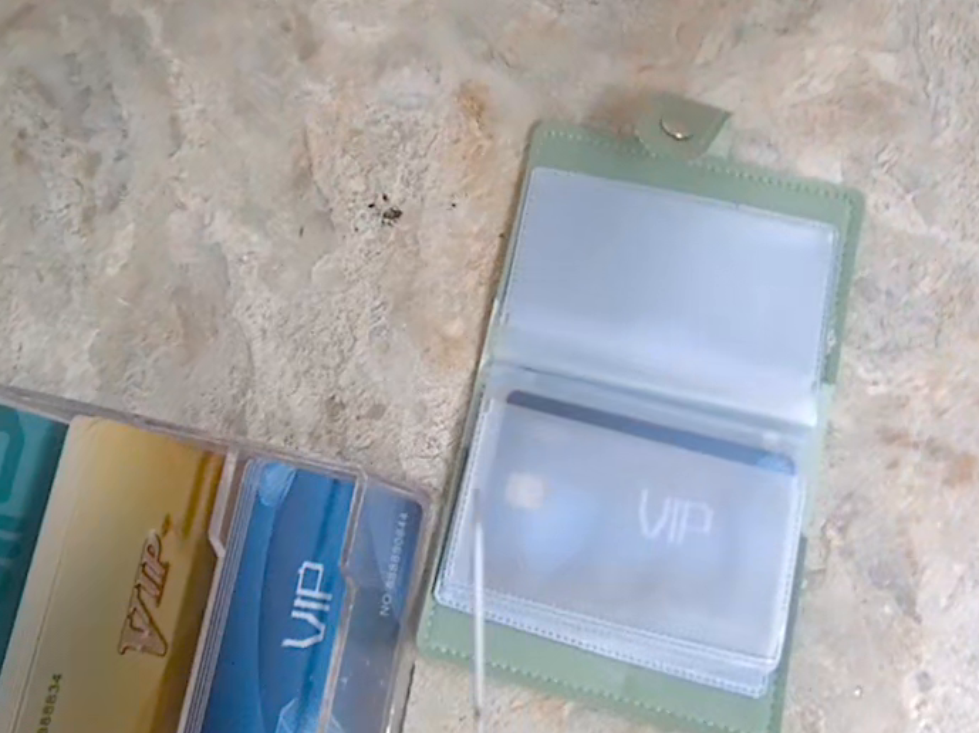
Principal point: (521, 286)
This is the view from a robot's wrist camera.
Find the blue credit card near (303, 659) in the camera frame (x right, y down, z forward) and report its coordinates in millimetres.
=> (-45, 75, 248)
